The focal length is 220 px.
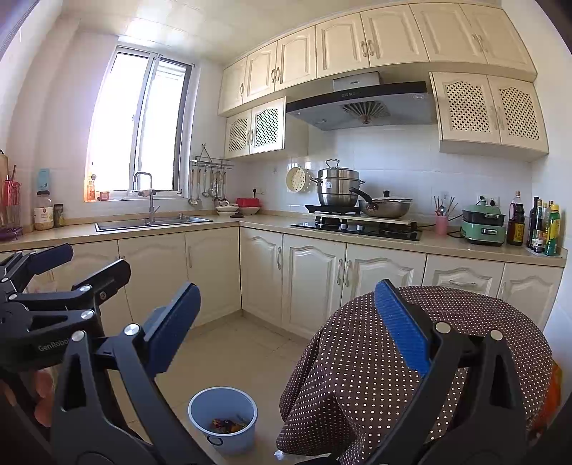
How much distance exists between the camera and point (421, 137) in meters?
1.251

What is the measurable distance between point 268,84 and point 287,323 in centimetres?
177.4

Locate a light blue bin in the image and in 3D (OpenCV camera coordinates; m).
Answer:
(222, 403), at (-0.262, 0.728, 0.628)

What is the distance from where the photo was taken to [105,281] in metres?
0.098

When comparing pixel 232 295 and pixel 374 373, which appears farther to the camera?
pixel 232 295

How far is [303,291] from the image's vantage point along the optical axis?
1.267m

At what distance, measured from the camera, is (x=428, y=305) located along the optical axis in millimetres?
468

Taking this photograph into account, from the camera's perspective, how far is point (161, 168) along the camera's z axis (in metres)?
1.695

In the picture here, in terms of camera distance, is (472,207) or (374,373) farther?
(472,207)

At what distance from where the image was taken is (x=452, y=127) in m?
0.876

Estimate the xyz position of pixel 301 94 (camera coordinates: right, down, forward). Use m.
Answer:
(0.104, -0.967, 1.502)

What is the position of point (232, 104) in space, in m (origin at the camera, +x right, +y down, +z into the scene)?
(-0.508, -1.068, 1.796)

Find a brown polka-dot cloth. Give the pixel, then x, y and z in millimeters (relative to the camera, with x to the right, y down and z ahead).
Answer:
(358, 357), at (121, 235, 312)

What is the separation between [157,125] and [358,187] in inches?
69.14

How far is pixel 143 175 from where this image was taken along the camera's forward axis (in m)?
1.395

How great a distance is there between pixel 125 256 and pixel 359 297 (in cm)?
112.6

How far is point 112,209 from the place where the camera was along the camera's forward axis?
49.99 inches

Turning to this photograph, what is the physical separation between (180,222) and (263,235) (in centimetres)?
57.0

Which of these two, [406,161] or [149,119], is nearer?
[406,161]
